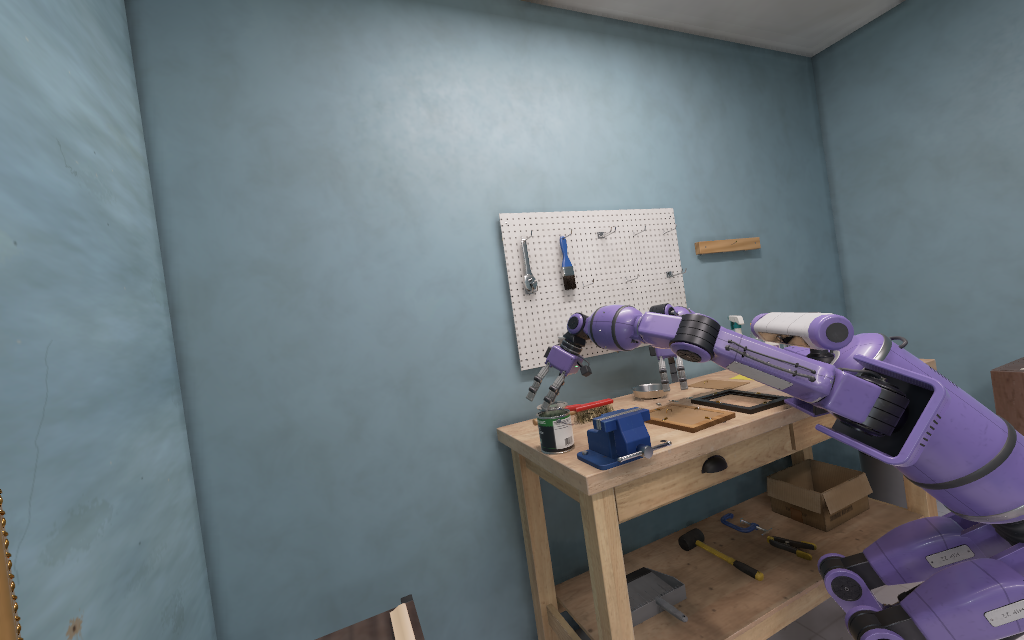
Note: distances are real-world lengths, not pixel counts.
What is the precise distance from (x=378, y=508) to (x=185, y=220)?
1087 millimetres

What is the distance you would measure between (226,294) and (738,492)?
2.362 m

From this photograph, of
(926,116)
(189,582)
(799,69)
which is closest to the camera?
(189,582)

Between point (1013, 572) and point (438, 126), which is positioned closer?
point (1013, 572)

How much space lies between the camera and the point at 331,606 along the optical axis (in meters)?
1.317

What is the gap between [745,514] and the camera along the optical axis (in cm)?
187.2

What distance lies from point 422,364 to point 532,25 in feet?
4.871

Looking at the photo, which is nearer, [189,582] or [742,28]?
[189,582]

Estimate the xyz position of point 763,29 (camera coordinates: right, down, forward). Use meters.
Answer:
(1.317, -1.522, 2.138)

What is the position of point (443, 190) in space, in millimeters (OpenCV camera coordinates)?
(-258, -487, 1535)

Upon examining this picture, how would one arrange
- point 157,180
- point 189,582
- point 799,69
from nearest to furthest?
point 189,582 → point 157,180 → point 799,69

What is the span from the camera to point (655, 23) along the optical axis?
1971mm

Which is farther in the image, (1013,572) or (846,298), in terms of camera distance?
(846,298)

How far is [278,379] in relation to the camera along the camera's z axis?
1292 mm

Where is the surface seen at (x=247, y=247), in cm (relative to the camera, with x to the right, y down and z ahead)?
(-82.8, -22.7, 127.8)

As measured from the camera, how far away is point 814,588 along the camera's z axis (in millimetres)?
1402

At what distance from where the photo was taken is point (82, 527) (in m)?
0.696

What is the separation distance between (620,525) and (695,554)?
30.0 centimetres

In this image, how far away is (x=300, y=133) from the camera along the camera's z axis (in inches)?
53.32

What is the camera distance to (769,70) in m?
2.318

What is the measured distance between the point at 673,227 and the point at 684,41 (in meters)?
0.985

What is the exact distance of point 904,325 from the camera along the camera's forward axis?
2.238m

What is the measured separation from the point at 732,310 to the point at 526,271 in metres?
1.196
